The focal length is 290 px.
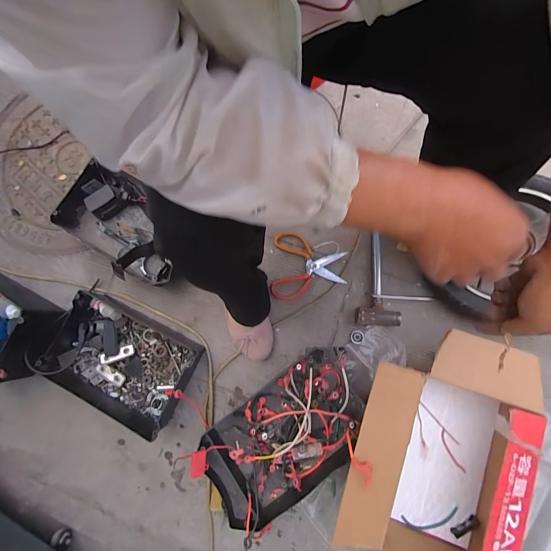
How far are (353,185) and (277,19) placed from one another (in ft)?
0.369

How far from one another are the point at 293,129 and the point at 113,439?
2.731 ft

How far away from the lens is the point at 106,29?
0.149 m

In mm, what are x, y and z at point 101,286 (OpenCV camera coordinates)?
(-465, 30, 760)

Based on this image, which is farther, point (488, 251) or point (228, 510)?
point (228, 510)

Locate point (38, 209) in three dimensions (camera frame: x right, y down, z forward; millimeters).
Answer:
(-665, -184, 801)

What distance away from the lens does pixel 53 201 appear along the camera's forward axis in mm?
816

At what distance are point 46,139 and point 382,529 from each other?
1267 mm

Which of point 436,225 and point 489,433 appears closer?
point 436,225

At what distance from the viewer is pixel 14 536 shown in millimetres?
599

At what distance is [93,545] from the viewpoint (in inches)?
26.01

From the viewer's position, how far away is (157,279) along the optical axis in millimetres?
681

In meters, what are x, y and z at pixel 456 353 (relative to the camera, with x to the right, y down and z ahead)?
(0.356, 0.153, 0.563)

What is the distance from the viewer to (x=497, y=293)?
0.360 m

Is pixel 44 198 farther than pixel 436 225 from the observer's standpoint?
Yes

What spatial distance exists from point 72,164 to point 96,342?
51.8cm

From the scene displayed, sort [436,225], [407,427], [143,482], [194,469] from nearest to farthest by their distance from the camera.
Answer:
1. [436,225]
2. [407,427]
3. [194,469]
4. [143,482]

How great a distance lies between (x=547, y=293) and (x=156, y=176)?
368 mm

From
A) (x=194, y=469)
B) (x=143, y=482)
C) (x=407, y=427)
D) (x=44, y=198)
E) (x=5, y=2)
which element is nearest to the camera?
(x=5, y=2)

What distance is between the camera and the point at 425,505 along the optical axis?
609 mm

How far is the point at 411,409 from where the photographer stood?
1.730ft

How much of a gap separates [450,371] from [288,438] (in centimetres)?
36.7

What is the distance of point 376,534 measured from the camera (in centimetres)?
49.9
